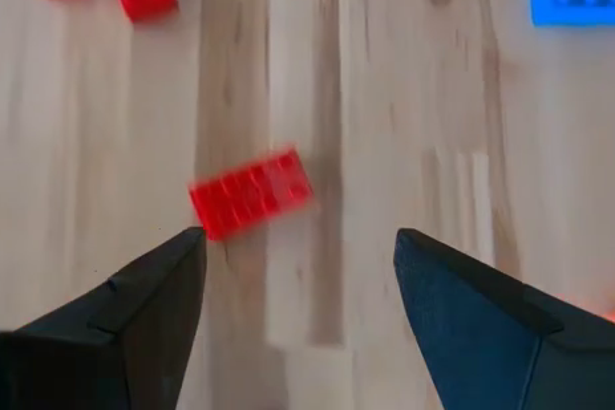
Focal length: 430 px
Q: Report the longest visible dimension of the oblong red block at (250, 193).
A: 7cm.
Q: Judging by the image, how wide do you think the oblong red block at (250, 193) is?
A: 3cm.
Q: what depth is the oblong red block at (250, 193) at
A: 24cm.
